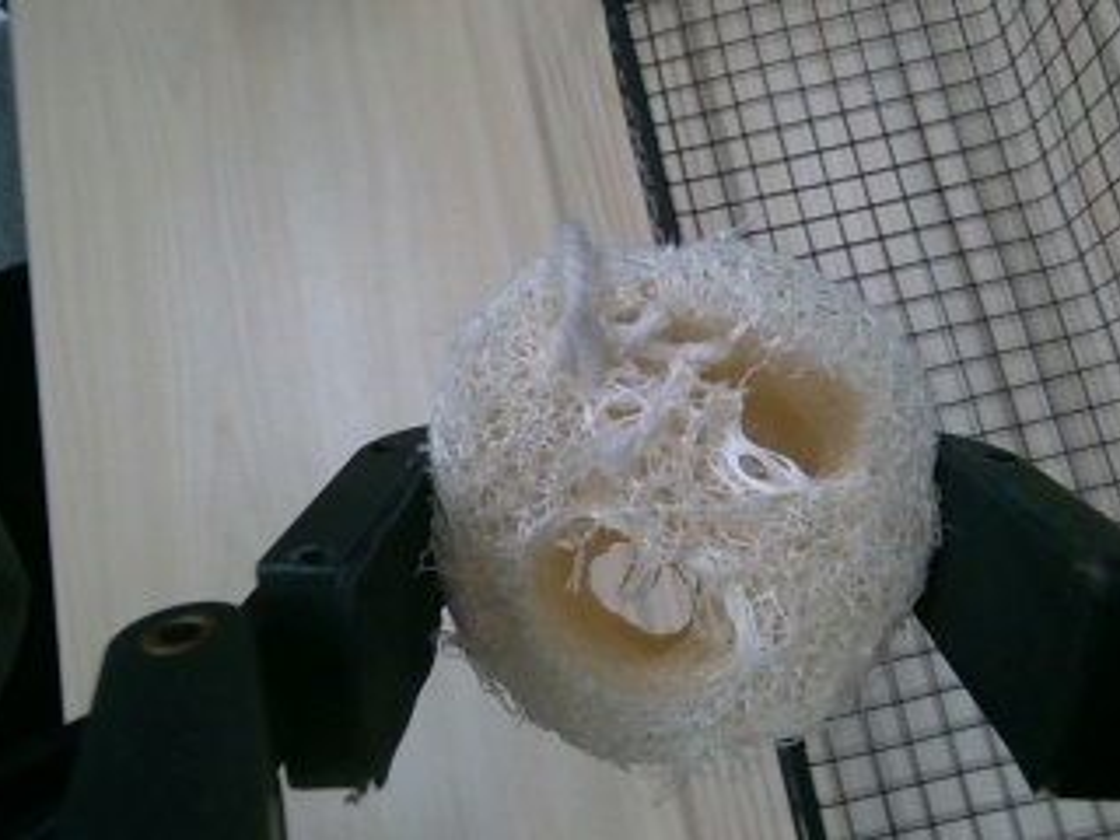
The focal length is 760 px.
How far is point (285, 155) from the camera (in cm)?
30.3
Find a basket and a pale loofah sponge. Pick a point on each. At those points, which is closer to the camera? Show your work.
Basket: at (964, 148), depth ≈ 28.3 cm
Pale loofah sponge: at (684, 421), depth ≈ 7.3 cm
Compare the depths: 7.3 < 28.3
Closer to the camera: pale loofah sponge
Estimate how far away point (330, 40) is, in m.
0.31
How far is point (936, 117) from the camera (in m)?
0.29
